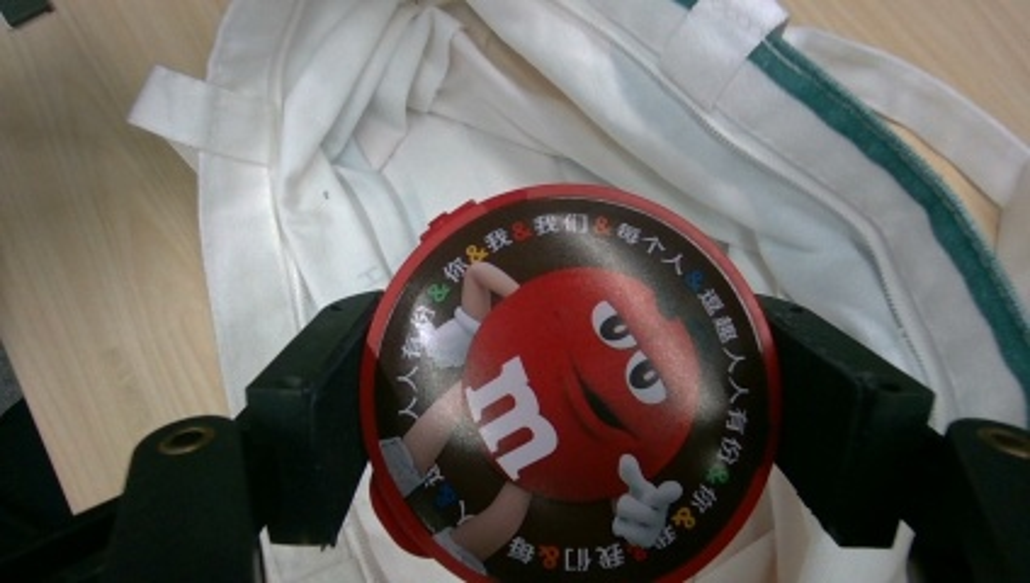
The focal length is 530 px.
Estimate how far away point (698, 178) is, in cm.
18.8
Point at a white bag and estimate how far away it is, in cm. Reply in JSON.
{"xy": [380, 110], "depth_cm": 23.8}
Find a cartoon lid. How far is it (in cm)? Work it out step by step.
Pixel: (569, 380)
Opposite edges: (363, 382), (776, 382)
Size in the image = 776 − 363 = 413 px
Actual size ≈ 6.2 cm
Distance = focal length × actual size ÷ size in the image = 530 × 6.2 ÷ 413 = 8.0 cm
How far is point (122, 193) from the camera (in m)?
0.239
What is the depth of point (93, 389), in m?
0.220
